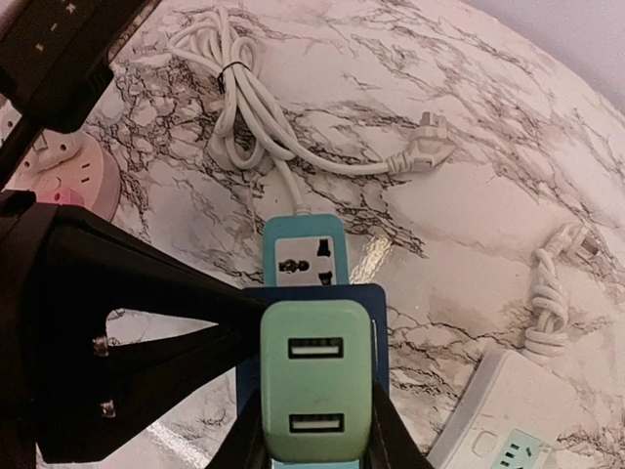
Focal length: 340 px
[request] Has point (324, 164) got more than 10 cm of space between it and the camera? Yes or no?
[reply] yes
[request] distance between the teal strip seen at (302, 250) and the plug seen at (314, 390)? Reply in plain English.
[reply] Measured in 3D, the distance from the teal strip seen at (302, 250) to the plug seen at (314, 390) is 12.8 cm.
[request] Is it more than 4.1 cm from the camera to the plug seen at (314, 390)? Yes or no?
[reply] yes
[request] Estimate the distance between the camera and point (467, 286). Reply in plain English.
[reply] The camera depth at point (467, 286) is 21.8 cm.
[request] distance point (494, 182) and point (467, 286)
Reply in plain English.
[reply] The vector from point (494, 182) to point (467, 286) has a length of 9.1 cm.
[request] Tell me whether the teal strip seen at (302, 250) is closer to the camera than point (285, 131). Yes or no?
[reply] yes
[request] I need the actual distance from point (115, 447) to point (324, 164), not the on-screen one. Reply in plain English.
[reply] As the crow flies, point (115, 447) to point (324, 164) is 20.4 cm.
